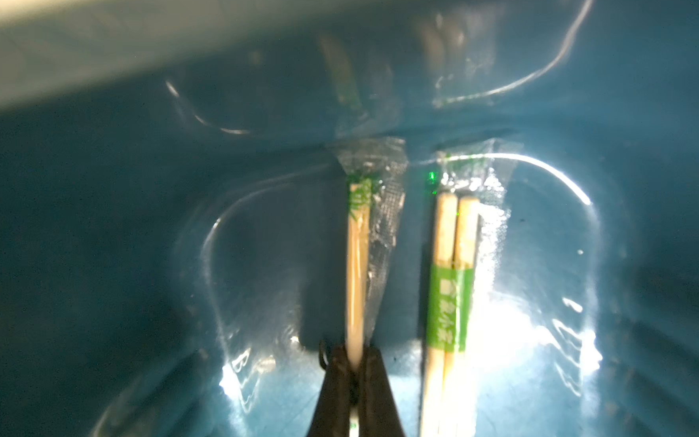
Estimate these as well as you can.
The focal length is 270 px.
Tell me how far into the scene point column 560, row 375 sits, measured from the camera. Answer in cm. 9.0cm
Distance, point column 560, row 375 to point column 442, row 185? Answer in cm. 7.5cm
So how far away from us is point column 442, row 185 in this picture? Answer in cm. 7.7cm
Taking depth into account, what's the distance between point column 549, row 304 and point column 628, row 426? Answer in cm. 4.5cm
